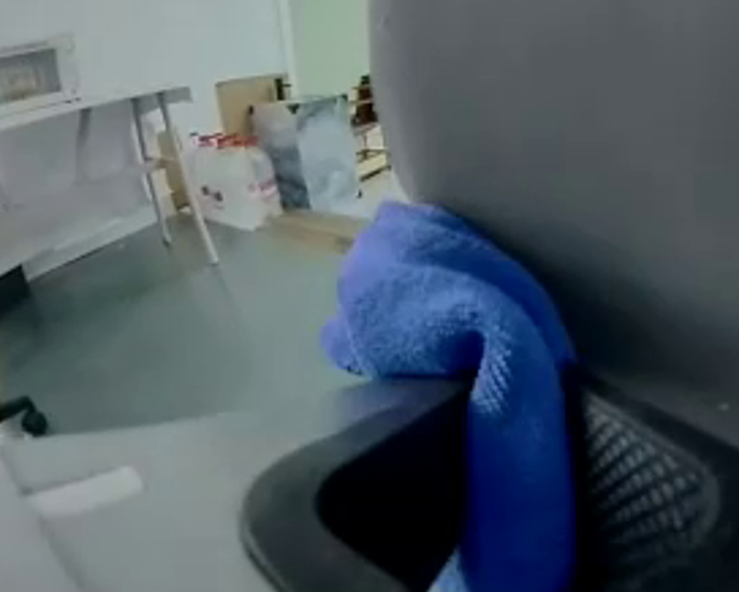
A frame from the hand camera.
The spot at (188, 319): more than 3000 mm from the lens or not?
Nope.
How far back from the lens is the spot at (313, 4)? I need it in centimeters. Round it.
307 cm.
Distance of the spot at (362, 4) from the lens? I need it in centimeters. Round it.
343 cm.
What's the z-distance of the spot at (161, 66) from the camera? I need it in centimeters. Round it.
243 cm.
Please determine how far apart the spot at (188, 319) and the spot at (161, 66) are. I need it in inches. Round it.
72 in.
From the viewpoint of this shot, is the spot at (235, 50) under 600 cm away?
Yep.
